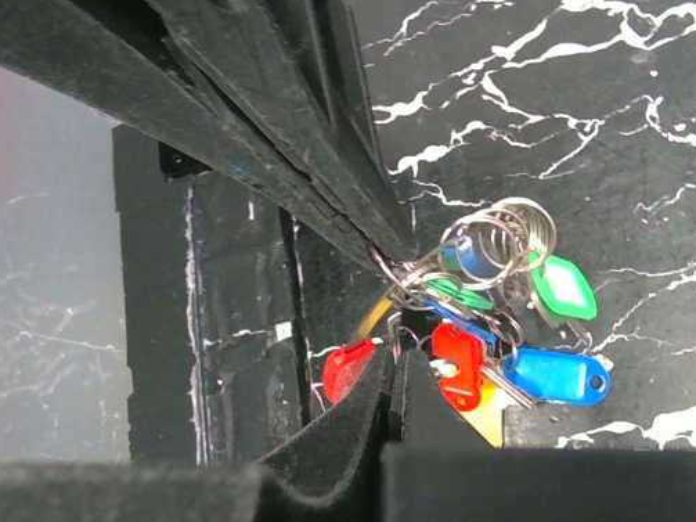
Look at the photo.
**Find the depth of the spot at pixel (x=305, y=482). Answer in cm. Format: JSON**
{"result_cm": 7.0}

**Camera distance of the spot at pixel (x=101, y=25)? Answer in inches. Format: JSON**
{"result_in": 4.6}

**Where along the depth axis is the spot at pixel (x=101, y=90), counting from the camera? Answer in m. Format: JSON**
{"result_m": 0.127}

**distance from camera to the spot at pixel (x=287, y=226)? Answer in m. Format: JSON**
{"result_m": 0.365}

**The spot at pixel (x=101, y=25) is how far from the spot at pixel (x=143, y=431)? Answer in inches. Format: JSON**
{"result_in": 12.0}

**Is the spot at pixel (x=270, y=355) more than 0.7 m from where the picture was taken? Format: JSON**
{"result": false}

